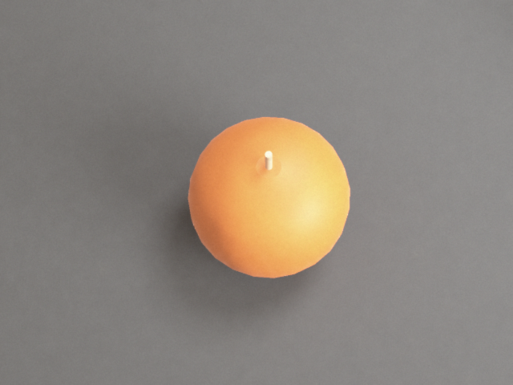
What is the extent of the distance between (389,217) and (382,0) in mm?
113

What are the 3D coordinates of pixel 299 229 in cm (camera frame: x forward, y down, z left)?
(25.6, 1.3, -1.5)

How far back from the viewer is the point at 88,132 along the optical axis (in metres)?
0.33

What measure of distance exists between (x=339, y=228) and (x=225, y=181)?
47 mm

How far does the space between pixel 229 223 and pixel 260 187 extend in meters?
0.02

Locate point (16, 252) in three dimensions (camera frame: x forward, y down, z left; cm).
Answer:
(30.6, 2.5, 10.2)

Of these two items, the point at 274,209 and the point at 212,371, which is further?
the point at 212,371

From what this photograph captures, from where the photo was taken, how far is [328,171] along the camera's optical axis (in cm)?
26.2

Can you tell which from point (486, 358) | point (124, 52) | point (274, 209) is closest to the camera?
point (274, 209)

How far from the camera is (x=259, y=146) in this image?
0.853 ft

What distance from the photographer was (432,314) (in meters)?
0.29

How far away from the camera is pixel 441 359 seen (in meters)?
0.29

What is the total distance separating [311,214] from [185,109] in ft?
0.34

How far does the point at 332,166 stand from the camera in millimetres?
265

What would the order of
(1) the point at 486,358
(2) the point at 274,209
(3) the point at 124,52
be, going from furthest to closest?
(3) the point at 124,52
(1) the point at 486,358
(2) the point at 274,209

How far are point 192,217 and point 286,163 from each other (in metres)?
0.04

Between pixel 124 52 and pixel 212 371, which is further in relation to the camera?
pixel 124 52

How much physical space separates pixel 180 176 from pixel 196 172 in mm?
49

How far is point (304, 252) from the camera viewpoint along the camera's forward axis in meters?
0.26

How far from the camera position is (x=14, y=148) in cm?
32.5

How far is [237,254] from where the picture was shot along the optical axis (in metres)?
0.26

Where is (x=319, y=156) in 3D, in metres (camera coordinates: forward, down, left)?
(0.263, -0.013, -0.023)
